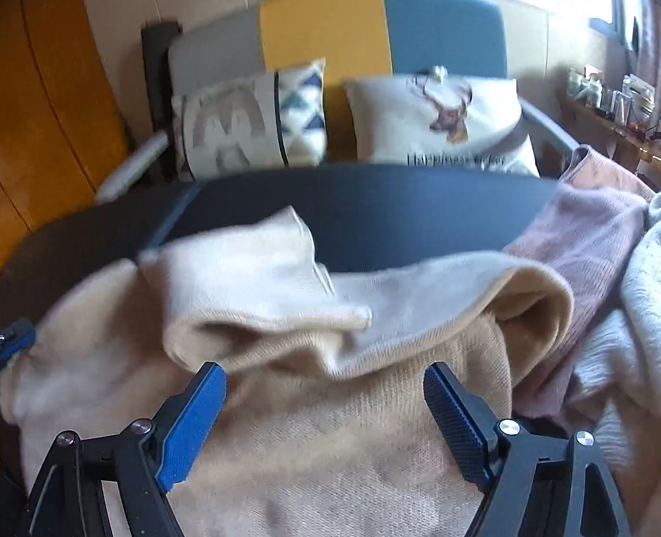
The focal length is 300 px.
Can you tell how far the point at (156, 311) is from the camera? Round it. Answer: about 0.22 m
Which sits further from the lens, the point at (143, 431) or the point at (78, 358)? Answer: the point at (78, 358)
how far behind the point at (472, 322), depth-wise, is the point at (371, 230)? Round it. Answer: about 0.14 m
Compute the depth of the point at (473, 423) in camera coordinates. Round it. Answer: about 0.07 m
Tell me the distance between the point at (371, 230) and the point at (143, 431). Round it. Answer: about 0.28 m
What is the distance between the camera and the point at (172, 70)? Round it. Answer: about 0.78 m
